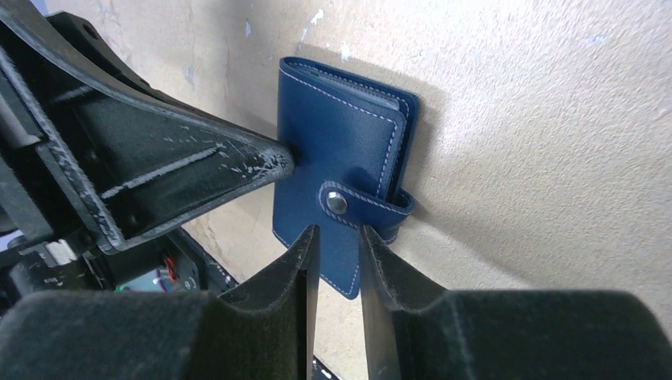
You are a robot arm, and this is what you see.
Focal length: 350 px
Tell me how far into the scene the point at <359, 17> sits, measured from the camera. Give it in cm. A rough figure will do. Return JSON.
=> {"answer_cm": 14}
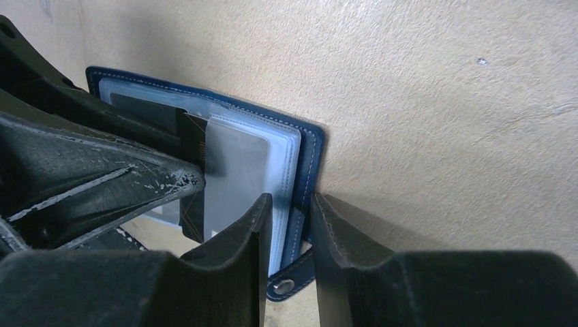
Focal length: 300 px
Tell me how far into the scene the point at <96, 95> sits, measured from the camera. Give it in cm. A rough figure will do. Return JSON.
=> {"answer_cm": 18}
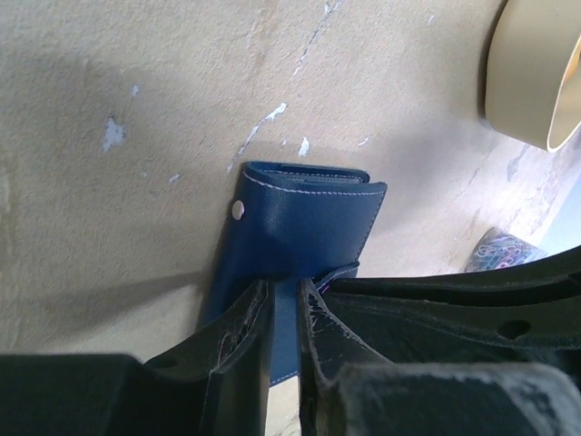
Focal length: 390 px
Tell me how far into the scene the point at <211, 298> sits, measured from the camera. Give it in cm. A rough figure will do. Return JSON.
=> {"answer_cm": 15}
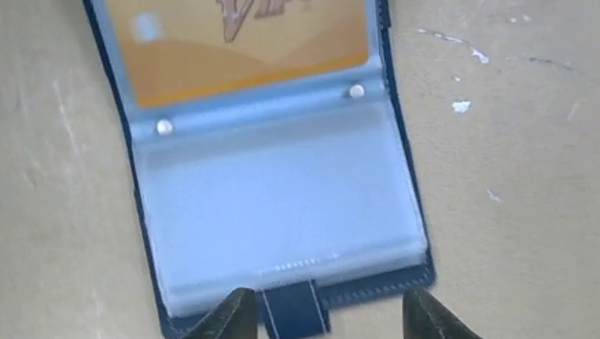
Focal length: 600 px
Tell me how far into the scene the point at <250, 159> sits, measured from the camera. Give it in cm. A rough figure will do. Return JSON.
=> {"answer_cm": 23}
